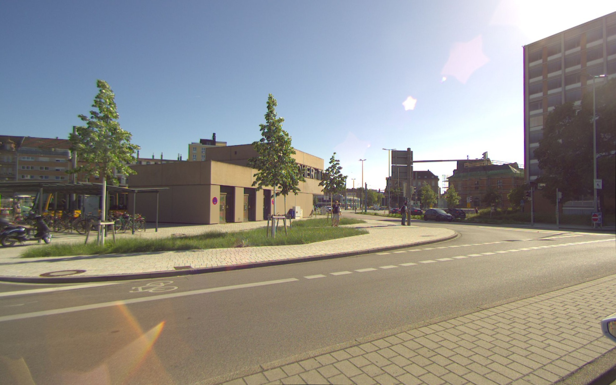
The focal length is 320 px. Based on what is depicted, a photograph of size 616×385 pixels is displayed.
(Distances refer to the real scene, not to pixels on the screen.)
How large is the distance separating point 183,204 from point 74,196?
26.5 ft

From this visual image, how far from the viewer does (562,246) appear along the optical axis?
10770mm

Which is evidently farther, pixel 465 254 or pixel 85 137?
pixel 85 137

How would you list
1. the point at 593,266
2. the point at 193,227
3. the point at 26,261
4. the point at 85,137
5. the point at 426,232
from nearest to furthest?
the point at 593,266, the point at 26,261, the point at 85,137, the point at 426,232, the point at 193,227

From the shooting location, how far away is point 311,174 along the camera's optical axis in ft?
131

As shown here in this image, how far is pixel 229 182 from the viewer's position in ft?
83.1

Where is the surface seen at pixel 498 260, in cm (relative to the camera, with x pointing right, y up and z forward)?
(481, -160, 807)

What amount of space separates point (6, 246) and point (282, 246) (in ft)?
33.7

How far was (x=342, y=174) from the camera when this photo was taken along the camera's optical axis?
87.9 ft

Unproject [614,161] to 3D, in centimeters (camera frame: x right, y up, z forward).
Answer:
(3672, 390, 3812)

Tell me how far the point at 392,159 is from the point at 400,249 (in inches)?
676

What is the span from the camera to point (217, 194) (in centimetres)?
2387

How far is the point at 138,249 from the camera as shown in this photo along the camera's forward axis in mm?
10548

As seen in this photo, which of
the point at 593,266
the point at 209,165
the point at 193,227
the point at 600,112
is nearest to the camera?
the point at 593,266

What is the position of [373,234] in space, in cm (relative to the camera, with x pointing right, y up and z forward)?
(303, -182, 1512)

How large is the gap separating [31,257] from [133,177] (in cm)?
1919

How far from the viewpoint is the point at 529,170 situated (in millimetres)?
72475

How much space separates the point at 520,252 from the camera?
30.4 ft

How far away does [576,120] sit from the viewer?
41615mm

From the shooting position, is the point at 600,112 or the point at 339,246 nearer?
the point at 339,246

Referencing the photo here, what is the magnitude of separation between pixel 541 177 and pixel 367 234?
126 ft

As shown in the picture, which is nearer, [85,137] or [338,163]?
[85,137]

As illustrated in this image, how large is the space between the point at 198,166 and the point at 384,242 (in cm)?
1689
